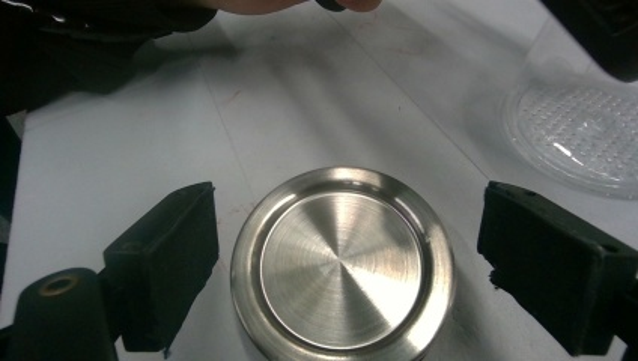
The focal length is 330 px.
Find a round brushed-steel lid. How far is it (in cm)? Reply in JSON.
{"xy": [342, 274], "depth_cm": 10.4}
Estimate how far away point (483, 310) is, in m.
0.11
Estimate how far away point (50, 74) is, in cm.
18.8
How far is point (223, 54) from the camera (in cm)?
20.6
